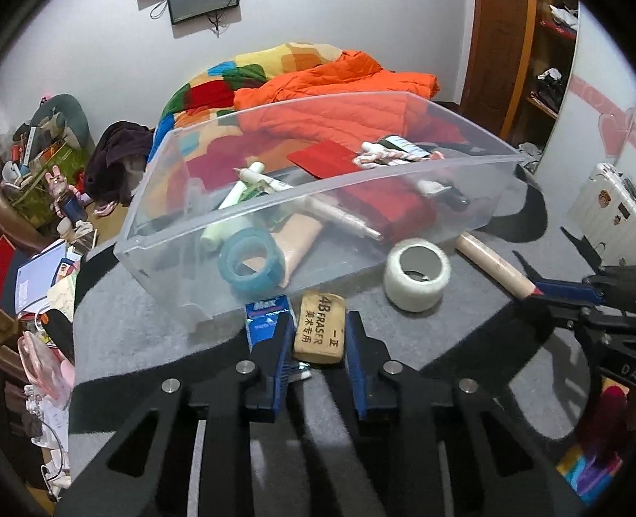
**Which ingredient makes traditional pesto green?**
Fresh basil

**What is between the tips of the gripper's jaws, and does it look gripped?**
A small tan block with dark printing is between the tips, but the jaws look open around it rather than clamped on it.

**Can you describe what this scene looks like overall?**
A clear plastic bin of assorted small items sits on a grey and black patterned surface, with a gripper's dark jaws in the foreground. Behind it are a bright orange cover and a multicoloured patchwork one, and the room around them is cluttered with bags, papers and a pink plush toy.

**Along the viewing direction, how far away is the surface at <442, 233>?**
0.163 m

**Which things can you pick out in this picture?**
I can see a clear plastic bin, rolls of white and teal tape, a tan printed block, a blue and white packet, a wooden stick, pens, an orange cover, a patchwork cover and a pink plush toy.

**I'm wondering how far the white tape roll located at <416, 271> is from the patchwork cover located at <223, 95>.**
0.739 m

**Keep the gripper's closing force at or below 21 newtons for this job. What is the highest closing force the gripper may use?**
The closing force may go up to 21 newtons.

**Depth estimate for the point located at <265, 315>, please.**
0.136 m

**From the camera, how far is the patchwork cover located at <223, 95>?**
0.586 m

